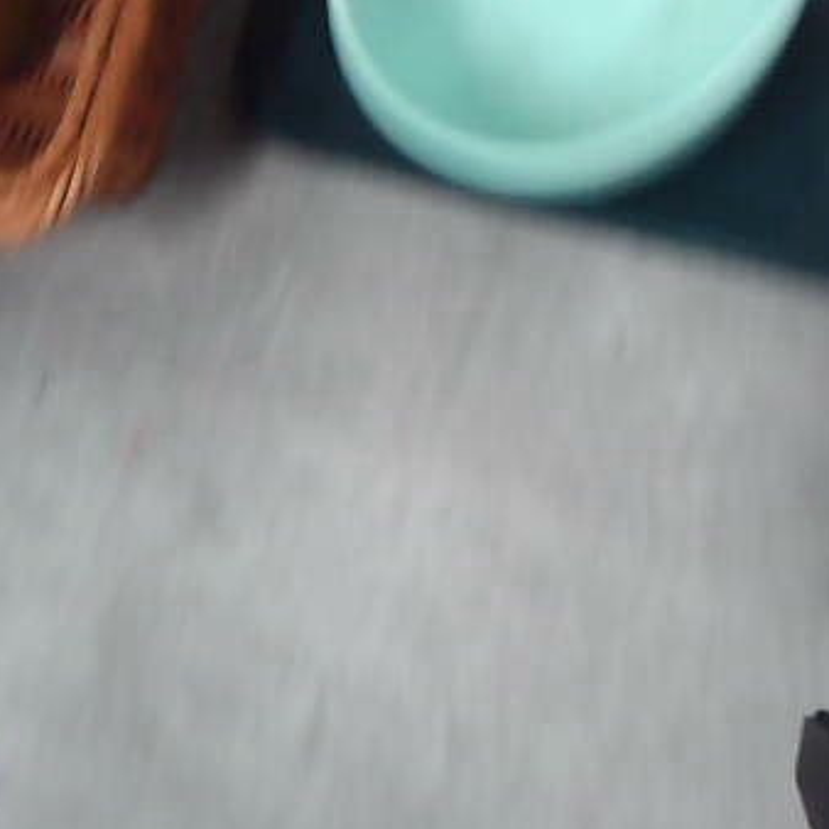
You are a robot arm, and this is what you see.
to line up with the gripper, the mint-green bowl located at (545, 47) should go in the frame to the left.
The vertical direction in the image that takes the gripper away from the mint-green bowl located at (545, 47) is down.
